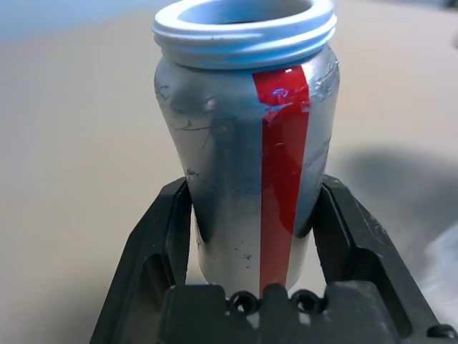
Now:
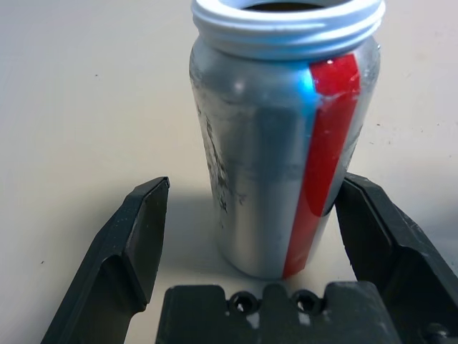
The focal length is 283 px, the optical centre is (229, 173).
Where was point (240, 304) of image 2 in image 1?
on the gripper
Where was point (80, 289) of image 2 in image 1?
on the gripper
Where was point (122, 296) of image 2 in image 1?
on the gripper
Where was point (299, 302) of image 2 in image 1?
on the gripper
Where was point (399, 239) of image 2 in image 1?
on the gripper
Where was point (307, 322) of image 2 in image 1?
on the gripper
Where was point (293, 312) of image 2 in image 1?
on the gripper
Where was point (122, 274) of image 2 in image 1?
on the gripper
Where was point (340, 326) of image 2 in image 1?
on the gripper
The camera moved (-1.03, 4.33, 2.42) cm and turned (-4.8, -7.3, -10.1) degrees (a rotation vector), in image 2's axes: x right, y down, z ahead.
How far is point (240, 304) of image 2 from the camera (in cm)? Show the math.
In image 1: it moves with the camera, so can't triangulate
Depth by eye: about 6.2 cm
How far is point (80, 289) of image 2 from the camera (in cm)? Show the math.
In image 1: it moves with the camera, so can't triangulate
Depth by eye: about 6.8 cm
